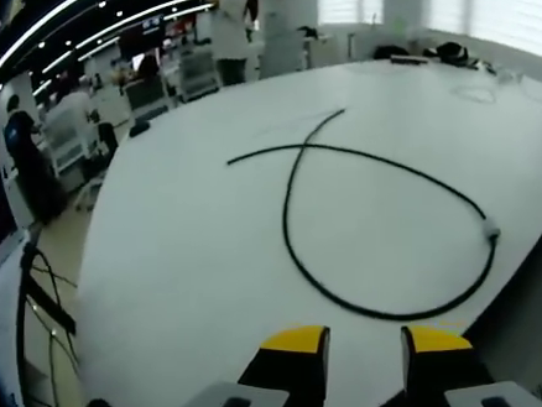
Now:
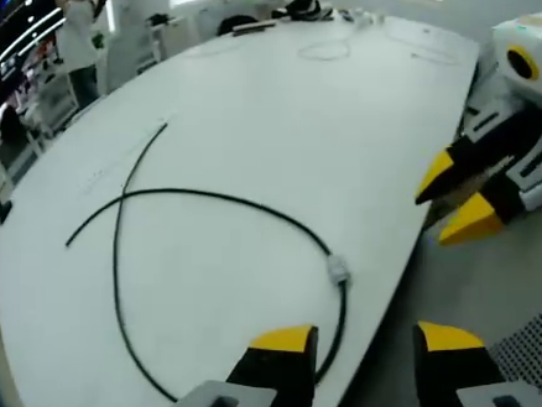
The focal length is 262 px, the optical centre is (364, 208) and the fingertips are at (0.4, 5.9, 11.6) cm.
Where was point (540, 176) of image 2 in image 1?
out of view
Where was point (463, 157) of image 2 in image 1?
out of view
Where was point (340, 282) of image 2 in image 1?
[492, 236]
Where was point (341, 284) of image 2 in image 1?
[492, 238]
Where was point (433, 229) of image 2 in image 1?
out of view
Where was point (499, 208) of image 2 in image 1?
out of view
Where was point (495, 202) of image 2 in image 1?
out of view
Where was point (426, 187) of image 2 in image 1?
out of view
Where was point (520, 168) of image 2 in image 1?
out of view
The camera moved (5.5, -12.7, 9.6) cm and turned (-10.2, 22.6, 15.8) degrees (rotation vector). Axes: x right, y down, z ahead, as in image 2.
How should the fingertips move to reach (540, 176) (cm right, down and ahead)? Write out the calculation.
Match in image 1: out of view, so can't triangulate
Depth ≈ 13.6 cm
Right of the camera ≈ 10.9 cm
Down from the camera ≈ -2.0 cm
From the fingertips = (right, down, depth) - fingertips = (10.9, -2.0, 13.6) - (0.4, 5.9, 11.6) = (10.5, -7.9, 2.0) cm
If I closed now, would that point be between the fingertips? no
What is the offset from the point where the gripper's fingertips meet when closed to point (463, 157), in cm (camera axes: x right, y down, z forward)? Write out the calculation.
Match in image 1: out of view, so can't triangulate
Depth ≈ 19.1 cm
Right of the camera ≈ 7.7 cm
Down from the camera ≈ -3.9 cm
From the fingertips = (right, down, depth) - fingertips = (7.7, -3.9, 19.1) - (0.4, 5.9, 11.6) = (7.3, -9.8, 7.5) cm
If I closed now, would that point be between the fingertips? no
